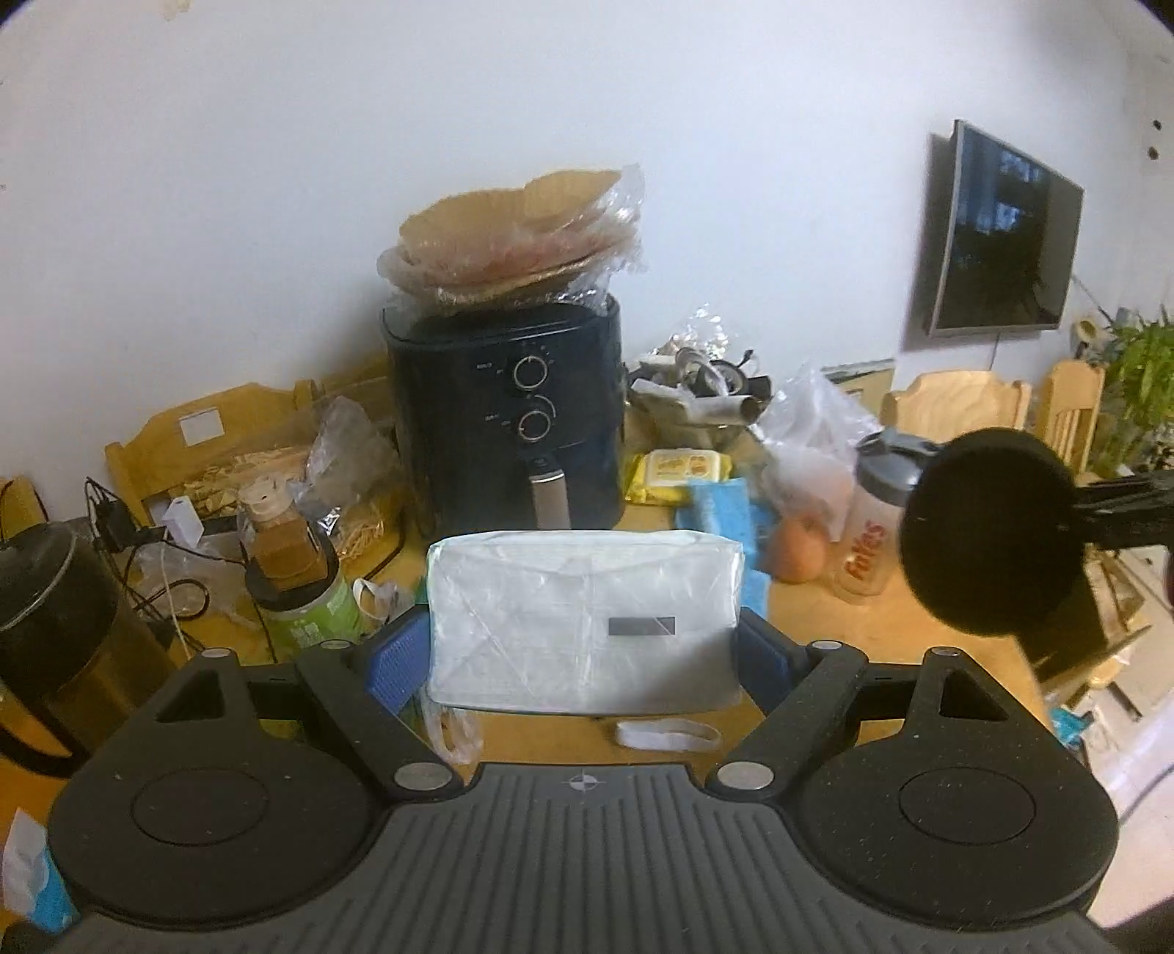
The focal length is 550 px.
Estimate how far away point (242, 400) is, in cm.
70.6
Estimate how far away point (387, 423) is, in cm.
70.0
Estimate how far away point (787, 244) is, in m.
0.917
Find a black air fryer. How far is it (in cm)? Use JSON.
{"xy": [507, 402], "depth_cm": 47.7}
